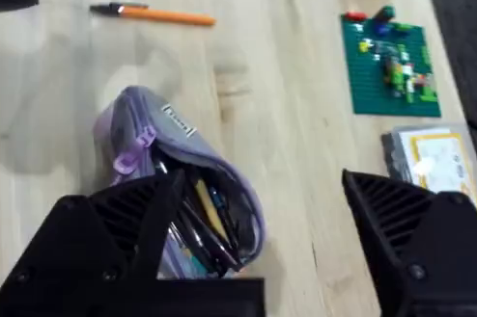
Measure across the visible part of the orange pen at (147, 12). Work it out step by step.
Physical size ≈ 14.6 cm
Edge pixels: (90, 6), (215, 20)
Size in the image = √((215 − 90)² + (20 − 6)²) = 126 px
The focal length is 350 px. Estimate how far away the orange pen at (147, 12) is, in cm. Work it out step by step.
Distance from the camera = focal length × physical size ÷ size in the image = 350 × 14.6 ÷ 126 = 40.6 cm
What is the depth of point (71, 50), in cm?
39.4
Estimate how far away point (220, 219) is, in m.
0.371
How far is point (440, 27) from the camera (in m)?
1.886
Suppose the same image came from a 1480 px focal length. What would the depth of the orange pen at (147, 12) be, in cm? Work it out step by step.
Distance from the camera = focal length × physical size ÷ size in the image = 1480 × 14.6 ÷ 126 = 171.5 cm
